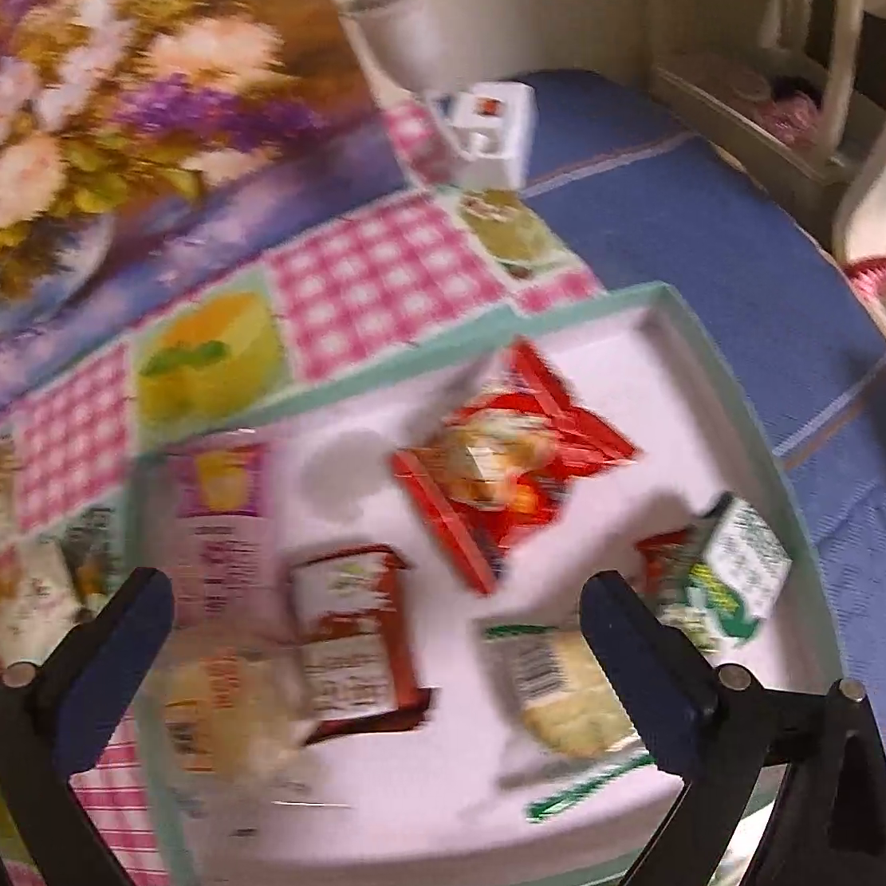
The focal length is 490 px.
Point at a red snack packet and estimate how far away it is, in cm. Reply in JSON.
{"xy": [494, 475], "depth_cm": 17.2}
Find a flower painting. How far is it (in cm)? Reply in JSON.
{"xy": [95, 104], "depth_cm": 22.4}
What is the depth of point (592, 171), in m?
0.280
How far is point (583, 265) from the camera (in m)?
0.246
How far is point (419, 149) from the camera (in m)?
0.335
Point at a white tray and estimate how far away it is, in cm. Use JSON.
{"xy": [427, 824], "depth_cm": 14.9}
